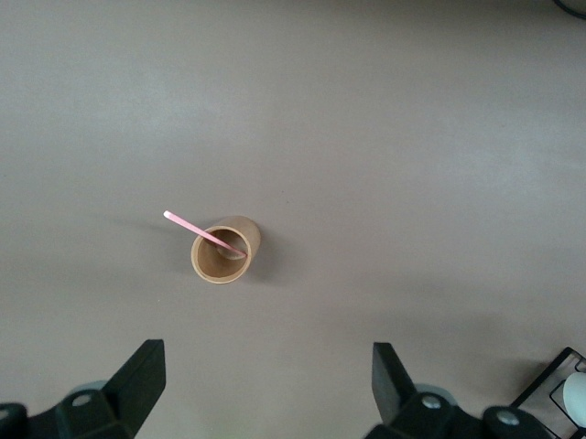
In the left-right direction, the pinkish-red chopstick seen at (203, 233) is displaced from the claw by 11 cm to the left.
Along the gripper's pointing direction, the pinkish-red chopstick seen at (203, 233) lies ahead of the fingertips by 30 cm.
